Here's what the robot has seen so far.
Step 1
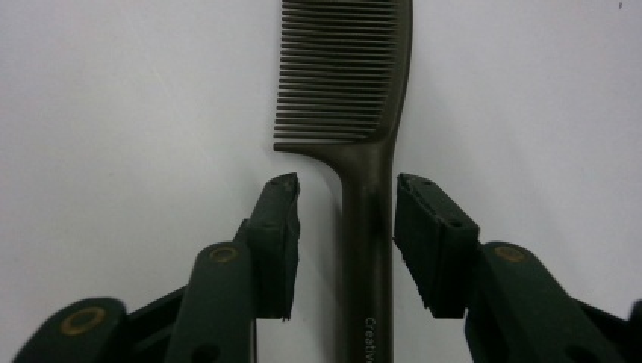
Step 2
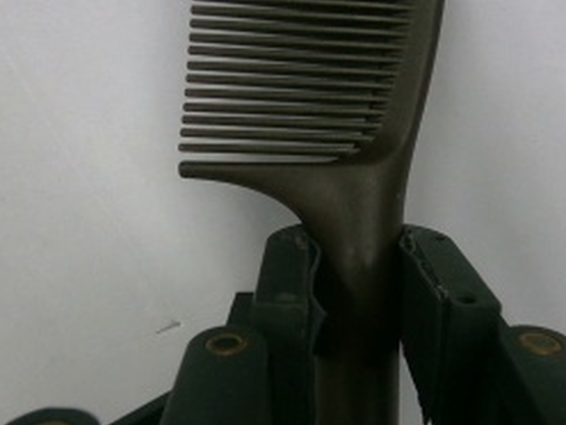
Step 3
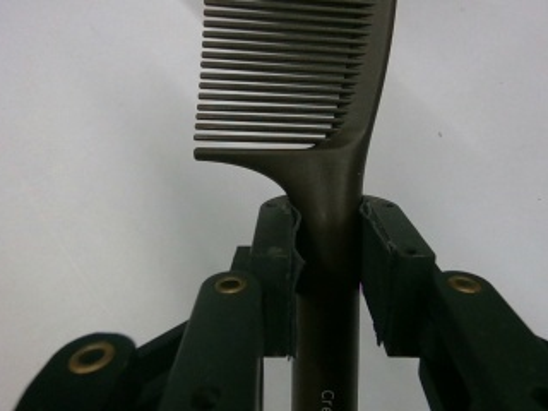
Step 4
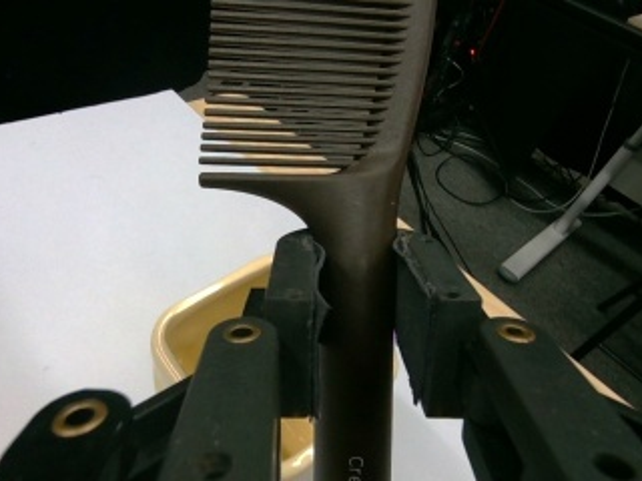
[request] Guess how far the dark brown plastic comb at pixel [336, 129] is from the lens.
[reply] 97 mm.
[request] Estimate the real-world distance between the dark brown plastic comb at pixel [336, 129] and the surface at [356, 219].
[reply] 21 mm.
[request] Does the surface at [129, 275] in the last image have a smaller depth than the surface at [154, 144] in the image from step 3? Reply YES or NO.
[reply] NO.
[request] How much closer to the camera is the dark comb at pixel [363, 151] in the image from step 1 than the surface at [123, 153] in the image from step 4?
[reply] 277 mm.
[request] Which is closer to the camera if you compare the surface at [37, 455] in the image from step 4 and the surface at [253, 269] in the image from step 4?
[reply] The surface at [37, 455] in the image from step 4.
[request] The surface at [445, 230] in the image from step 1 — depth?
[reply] 70 mm.
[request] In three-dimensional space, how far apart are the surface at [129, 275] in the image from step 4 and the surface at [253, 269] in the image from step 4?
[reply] 155 mm.
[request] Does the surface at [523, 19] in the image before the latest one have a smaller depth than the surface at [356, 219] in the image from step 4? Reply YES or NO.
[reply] NO.
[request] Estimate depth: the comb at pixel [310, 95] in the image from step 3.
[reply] 95 mm.
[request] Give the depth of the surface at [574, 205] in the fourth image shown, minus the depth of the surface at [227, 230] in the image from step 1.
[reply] 1326 mm.
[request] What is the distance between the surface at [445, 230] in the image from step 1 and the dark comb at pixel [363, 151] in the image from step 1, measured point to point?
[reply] 57 mm.
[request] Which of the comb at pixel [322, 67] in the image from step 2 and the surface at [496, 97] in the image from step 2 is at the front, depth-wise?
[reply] The comb at pixel [322, 67] in the image from step 2.
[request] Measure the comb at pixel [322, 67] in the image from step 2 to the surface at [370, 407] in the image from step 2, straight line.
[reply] 63 mm.
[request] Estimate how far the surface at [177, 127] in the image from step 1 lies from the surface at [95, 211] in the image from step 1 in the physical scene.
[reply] 42 mm.
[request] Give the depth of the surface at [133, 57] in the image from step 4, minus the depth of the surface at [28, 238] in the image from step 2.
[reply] 932 mm.
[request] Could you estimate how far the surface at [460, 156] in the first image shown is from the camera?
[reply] 138 mm.
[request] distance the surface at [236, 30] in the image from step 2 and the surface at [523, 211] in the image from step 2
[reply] 80 mm.
